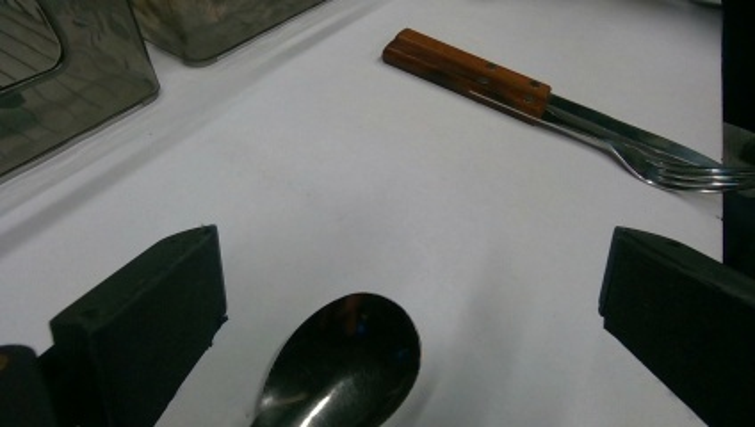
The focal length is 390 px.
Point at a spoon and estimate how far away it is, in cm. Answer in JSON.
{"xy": [344, 370], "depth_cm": 10.6}
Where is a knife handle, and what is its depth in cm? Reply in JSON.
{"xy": [456, 70], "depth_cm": 22.2}
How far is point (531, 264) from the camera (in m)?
0.16
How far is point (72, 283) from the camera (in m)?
0.13
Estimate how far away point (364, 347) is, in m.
0.11
